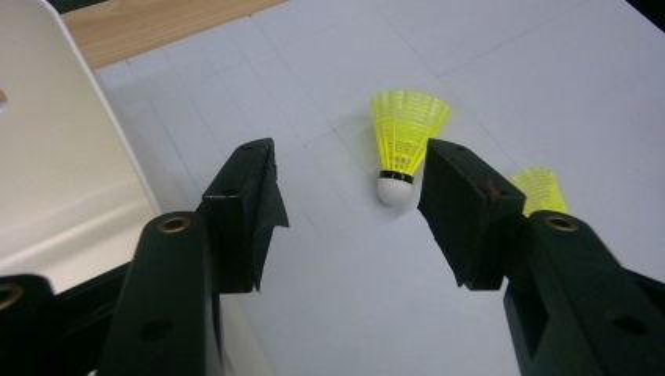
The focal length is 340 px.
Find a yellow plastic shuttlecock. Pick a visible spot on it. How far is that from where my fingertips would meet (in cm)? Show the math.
Where the fingertips would meet: pixel (347, 173), depth ≈ 10.8 cm
Yellow plastic shuttlecock: pixel (411, 113), depth ≈ 24.5 cm
Forward = object depth - fingertip depth = 24.5 - 10.8 = 13.7 cm
Right of the fingertips ≈ 5.2 cm
Down from the fingertips ≈ -4.9 cm
Total distance = √(forward² + right² + down²) = √(13.7² + 5.2² + (-4.9)²) = 15.5 cm
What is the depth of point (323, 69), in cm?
31.5
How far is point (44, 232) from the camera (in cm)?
23.0
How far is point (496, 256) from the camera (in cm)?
8.4
